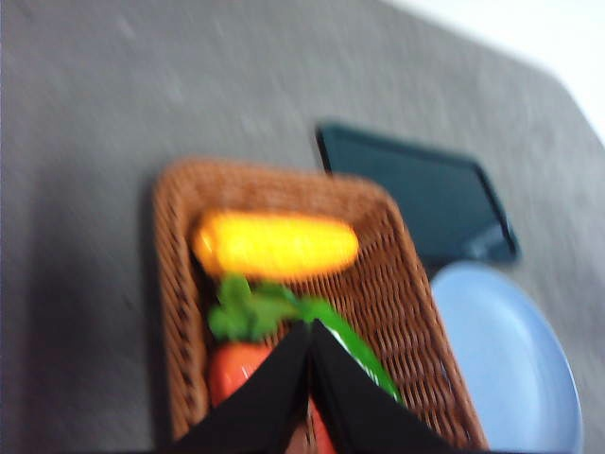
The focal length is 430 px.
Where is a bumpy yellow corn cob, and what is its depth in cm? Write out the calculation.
Pixel: (255, 245)
Edge pixels: (273, 279), (276, 214)
Size in the image = sqrt((276 - 273)**2 + (279 - 214)**2) = 65 px
Real size ~ 4.5 cm
Distance from the camera = focal length * real size / size in the image = 430 * 4.5 / 65 = 29.8 cm
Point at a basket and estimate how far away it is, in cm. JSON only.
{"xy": [383, 297], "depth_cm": 34.2}
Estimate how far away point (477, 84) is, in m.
0.763
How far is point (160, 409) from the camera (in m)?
0.254
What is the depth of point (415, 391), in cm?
31.2
